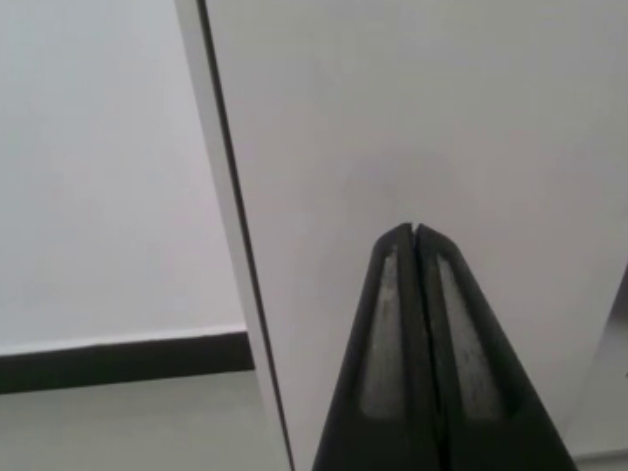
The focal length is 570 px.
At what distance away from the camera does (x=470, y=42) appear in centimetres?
22.7

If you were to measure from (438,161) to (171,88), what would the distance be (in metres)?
0.318

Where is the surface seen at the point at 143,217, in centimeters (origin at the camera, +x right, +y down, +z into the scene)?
(-16.6, -1.7, 58.4)

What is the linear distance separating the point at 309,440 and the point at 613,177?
24.6cm

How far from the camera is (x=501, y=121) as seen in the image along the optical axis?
250mm

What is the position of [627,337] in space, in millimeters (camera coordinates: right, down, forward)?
(317, 103, 550)

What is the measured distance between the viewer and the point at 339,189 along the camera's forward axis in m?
0.263

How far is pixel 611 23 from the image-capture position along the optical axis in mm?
227

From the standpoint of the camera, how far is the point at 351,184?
0.262 metres

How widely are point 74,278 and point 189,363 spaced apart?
16.4cm

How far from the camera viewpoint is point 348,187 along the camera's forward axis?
10.35 inches

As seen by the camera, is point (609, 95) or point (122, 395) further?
point (122, 395)

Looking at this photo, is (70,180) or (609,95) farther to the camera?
(70,180)

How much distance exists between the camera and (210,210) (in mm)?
582

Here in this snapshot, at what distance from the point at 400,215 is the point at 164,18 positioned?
0.299 m

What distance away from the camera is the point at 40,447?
656mm

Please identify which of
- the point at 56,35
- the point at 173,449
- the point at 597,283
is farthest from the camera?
the point at 173,449

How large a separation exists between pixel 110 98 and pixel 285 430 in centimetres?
32.0

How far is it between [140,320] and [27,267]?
12.6 centimetres

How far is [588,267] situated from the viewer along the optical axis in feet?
1.021

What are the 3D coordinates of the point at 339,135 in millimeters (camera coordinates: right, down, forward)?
(11, -43, 247)

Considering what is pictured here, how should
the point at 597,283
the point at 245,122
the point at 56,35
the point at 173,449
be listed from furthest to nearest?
the point at 173,449, the point at 56,35, the point at 597,283, the point at 245,122

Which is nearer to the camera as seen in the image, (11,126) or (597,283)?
(597,283)
